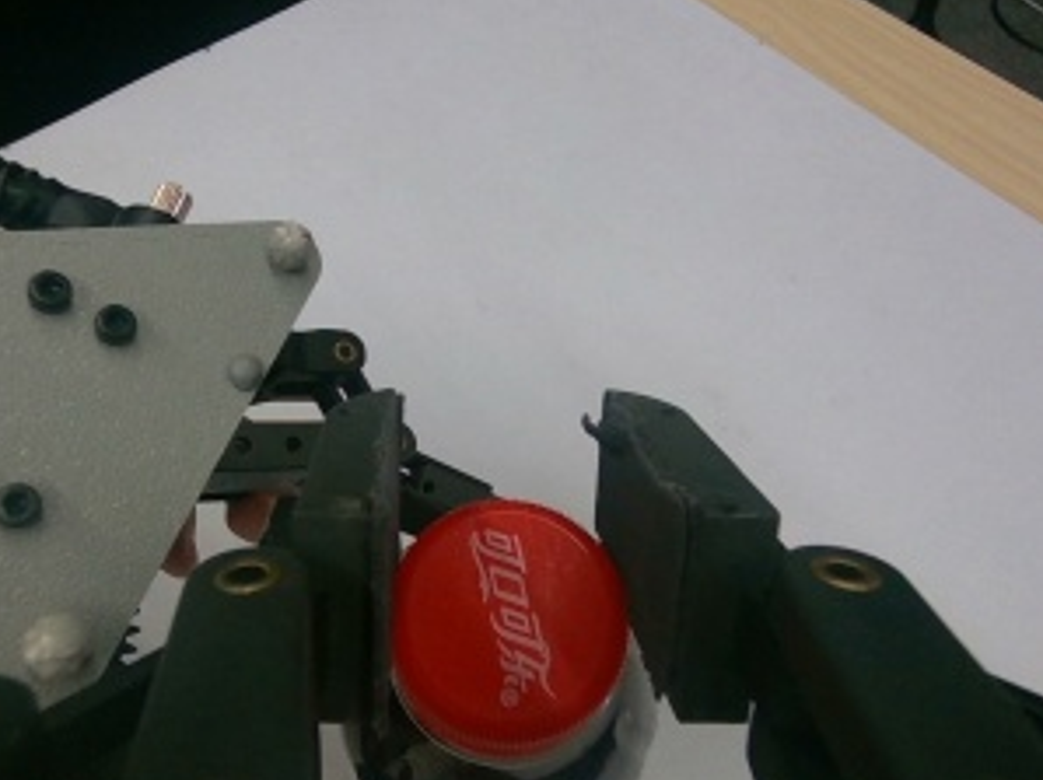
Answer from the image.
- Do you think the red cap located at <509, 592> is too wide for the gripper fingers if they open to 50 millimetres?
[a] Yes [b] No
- b
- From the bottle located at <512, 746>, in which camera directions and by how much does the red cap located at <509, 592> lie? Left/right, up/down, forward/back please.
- 0 millimetres left / 17 millimetres up / 4 millimetres forward
